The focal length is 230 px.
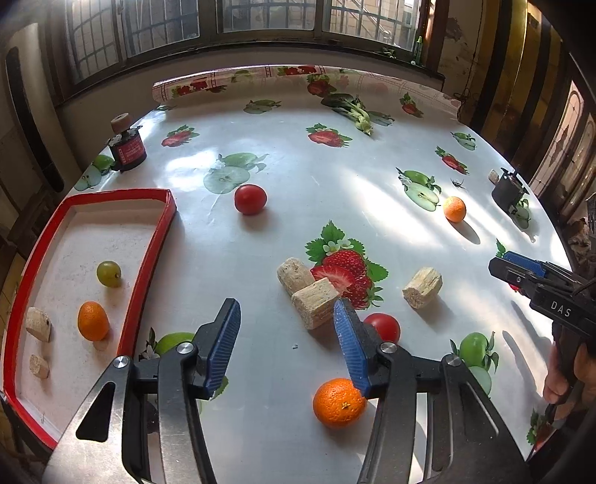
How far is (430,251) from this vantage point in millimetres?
221

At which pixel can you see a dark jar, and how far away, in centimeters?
(127,150), 28.1 centimeters

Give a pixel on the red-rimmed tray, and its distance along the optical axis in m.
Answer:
(149, 260), 0.179 m

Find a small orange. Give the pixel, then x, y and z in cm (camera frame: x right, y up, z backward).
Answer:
(339,404), at (3.2, -9.8, -11.3)

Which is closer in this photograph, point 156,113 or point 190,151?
point 190,151

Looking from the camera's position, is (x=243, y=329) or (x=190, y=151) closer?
(x=243, y=329)

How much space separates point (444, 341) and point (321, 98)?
549mm

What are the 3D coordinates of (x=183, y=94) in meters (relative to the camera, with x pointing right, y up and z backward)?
(-0.239, 0.348, -0.408)

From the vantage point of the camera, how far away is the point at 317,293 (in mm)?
163

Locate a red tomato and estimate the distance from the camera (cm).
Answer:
[384,326], 14.7 cm

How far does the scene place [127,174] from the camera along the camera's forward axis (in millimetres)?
298

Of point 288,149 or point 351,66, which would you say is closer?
point 288,149

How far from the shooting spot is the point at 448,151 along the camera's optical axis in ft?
1.249

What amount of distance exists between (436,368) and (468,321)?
16.9 cm

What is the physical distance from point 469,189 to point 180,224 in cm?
44.9

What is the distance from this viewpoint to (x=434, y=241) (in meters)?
0.229

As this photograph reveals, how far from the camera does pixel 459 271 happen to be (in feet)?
0.673

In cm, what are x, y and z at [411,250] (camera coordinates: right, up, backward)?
(13.3, -0.7, -22.1)

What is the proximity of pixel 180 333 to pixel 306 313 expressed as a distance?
105 mm

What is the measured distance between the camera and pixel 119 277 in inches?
6.94

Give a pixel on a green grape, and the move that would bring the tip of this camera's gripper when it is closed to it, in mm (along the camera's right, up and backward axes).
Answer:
(109, 274), offset (-166, 7, -37)

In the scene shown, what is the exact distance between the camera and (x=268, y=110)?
0.430 metres
